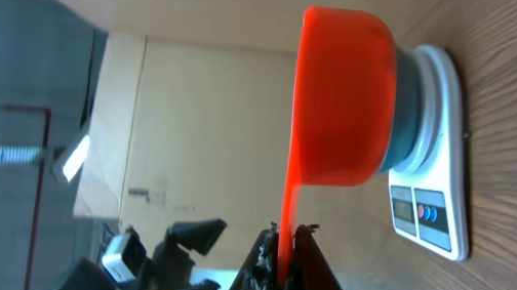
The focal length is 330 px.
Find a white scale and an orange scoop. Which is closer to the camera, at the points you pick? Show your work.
White scale: pixel (426, 178), depth ≈ 34.1 cm
Orange scoop: pixel (344, 94), depth ≈ 9.5 cm
Compare the depths: 9.5 < 34.1
Answer: orange scoop
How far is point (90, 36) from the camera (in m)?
2.709
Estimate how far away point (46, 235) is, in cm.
270.9
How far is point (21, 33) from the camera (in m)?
2.612
